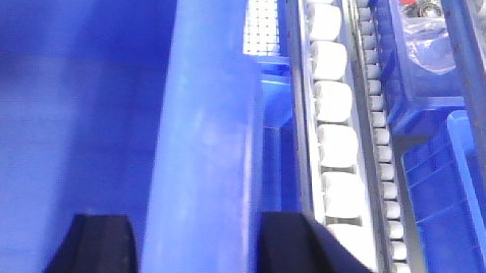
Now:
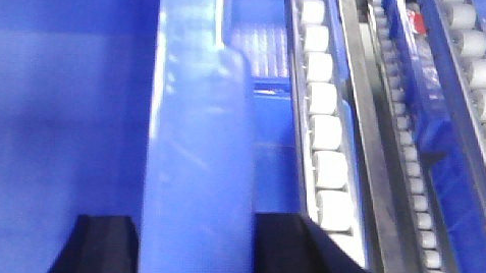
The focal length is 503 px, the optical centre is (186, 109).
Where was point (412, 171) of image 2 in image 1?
[383, 156]
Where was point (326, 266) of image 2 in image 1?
on the gripper
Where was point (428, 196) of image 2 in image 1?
[398, 182]
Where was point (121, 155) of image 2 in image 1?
out of view
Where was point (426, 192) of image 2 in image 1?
[396, 178]
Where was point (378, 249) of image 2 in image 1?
hidden
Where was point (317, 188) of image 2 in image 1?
hidden
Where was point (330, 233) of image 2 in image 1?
out of view
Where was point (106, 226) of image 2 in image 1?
on the gripper
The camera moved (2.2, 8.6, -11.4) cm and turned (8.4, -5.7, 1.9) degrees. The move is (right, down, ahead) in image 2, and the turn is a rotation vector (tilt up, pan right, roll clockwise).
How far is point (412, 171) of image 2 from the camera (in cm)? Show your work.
Match in image 1: (383, 156)
Lens distortion: small
Corrected for the turn = (383, 156) rotated by (-8.4, 5.7, -1.9) degrees = (452, 228)
Shift in y = 228 - 171 = 57 px
Pixels from centre = 228 - 109 = 119 px
Depth = (focal length * move down - pixels from centre * move ahead) / shift = (503 * 8.6 - 119 * (-11.4)) / 57 = (4325.8 - (-1356.6)) / 57 = 5682.4 / 57 = 99.7 cm
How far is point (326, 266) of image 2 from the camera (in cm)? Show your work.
Match in image 1: it moves with the camera, so can't triangulate
Depth by eye ~ 9.1 cm
